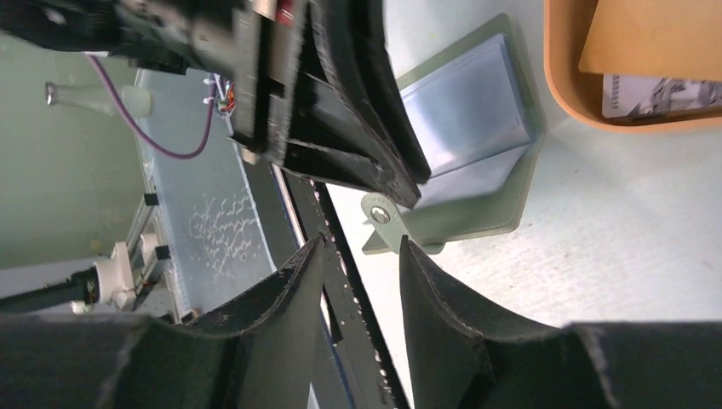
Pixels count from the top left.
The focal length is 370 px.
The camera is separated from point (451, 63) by 25.5 cm.
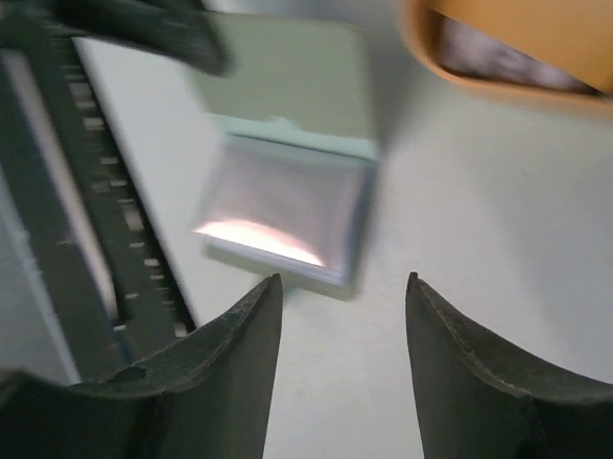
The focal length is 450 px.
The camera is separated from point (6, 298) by 40.7 cm.
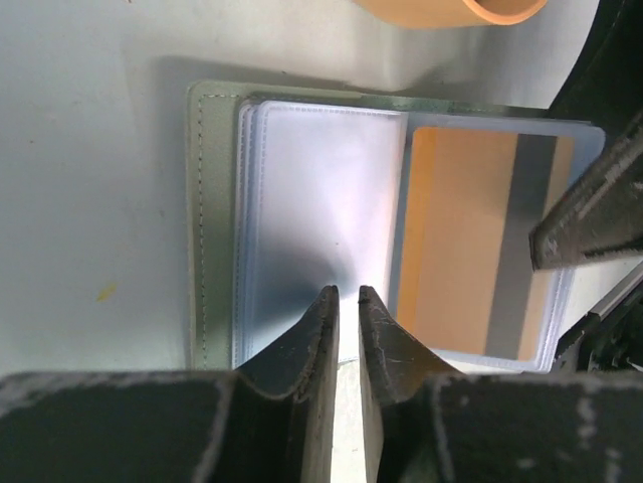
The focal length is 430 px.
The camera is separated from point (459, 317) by 16.1 cm.
